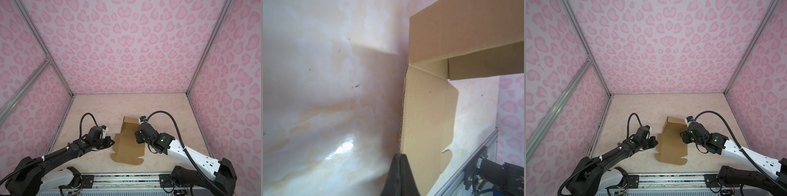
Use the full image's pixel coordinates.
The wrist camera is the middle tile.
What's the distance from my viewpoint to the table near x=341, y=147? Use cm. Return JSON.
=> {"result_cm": 12.3}
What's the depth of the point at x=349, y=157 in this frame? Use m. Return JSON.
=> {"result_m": 0.129}
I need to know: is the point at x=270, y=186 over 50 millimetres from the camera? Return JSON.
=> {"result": true}
